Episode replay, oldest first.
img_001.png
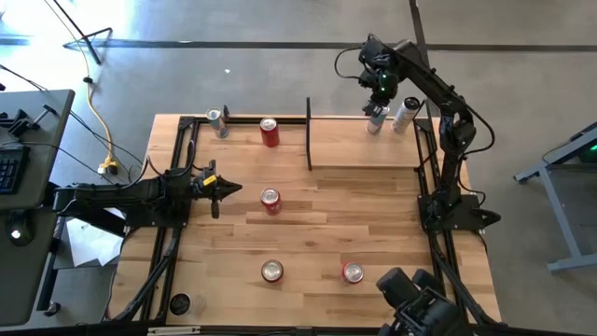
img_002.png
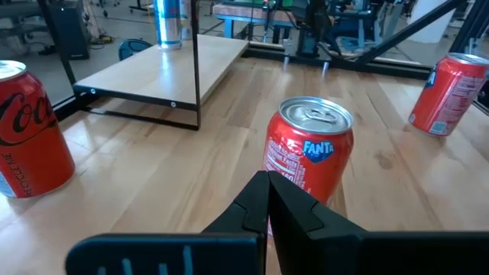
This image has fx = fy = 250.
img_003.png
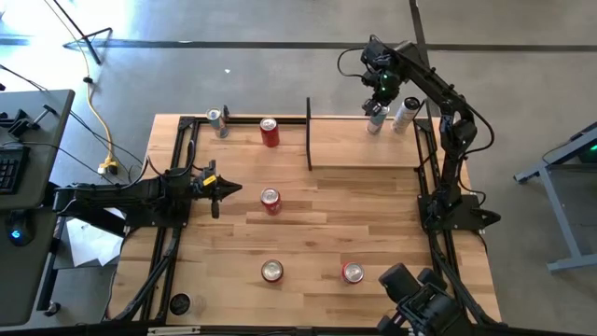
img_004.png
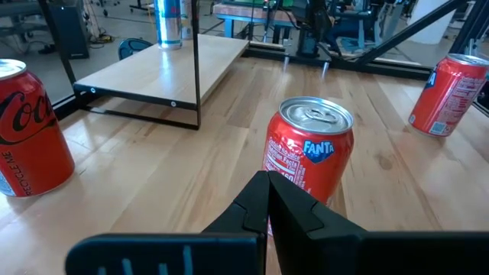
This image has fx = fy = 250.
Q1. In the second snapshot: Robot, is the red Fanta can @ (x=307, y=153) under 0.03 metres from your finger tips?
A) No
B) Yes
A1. A)

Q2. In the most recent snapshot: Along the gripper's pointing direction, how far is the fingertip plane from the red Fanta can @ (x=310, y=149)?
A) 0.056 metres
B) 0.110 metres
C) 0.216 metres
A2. A)

